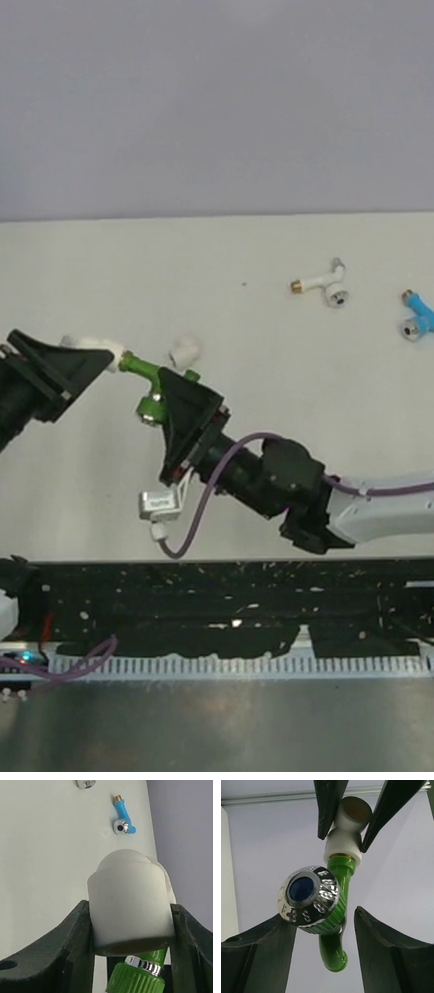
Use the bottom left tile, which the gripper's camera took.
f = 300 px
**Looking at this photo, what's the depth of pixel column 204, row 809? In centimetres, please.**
Approximately 89.2cm.

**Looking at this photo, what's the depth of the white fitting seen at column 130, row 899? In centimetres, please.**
12.1cm or so.

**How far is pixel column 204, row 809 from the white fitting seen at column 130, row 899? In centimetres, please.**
Straight line: 86.2cm.

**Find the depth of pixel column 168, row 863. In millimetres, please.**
About 951mm from the camera.

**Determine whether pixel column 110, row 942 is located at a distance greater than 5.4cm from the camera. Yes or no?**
Yes.

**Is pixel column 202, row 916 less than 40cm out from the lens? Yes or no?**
No.

